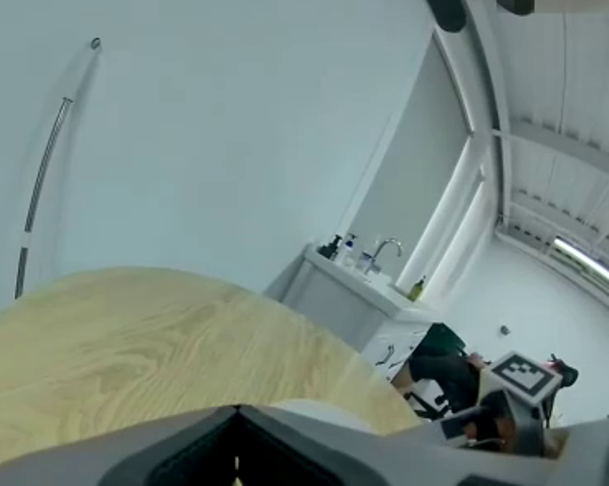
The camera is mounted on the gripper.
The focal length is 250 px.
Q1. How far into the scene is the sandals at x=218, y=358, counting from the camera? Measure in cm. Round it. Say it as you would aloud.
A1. No sandals visible

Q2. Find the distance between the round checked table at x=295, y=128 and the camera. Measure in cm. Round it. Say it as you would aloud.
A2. Round checked table not visible

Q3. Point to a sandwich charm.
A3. Sandwich charm not visible

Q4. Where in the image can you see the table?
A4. x=106, y=344

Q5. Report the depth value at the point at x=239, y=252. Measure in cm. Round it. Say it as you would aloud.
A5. Ninety-four centimetres

